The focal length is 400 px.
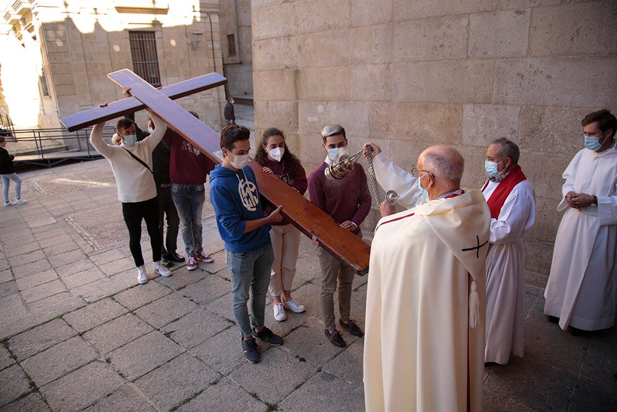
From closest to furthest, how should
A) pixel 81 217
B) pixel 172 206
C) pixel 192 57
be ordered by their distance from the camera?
1. pixel 172 206
2. pixel 81 217
3. pixel 192 57

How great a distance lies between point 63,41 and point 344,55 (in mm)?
13395

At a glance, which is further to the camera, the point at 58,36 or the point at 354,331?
the point at 58,36

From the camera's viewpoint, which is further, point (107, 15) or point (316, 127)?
point (107, 15)

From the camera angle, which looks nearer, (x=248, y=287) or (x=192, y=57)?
(x=248, y=287)

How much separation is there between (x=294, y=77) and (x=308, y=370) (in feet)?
12.9

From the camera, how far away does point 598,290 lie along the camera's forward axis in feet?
10.6

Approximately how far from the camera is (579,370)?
2.91 meters

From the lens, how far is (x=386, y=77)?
4.67 meters

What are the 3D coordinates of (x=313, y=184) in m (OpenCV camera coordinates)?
(0.04, -0.17, 3.16)

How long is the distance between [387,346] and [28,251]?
5.48 metres

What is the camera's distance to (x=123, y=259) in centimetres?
509

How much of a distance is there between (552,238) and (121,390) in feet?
13.0

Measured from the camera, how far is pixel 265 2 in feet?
18.2

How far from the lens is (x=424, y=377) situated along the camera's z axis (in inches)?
76.2

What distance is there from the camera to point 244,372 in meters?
2.98

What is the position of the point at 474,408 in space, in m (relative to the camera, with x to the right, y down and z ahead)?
(0.87, 1.07, 2.12)

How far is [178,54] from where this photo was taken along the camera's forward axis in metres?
17.0

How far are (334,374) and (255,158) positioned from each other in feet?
6.14

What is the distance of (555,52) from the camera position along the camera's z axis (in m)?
3.57

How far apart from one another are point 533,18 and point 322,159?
2.82 m

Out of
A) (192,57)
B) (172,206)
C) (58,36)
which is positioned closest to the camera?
(172,206)

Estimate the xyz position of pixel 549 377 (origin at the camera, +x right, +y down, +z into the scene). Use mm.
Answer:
(1710, 1213, 2859)
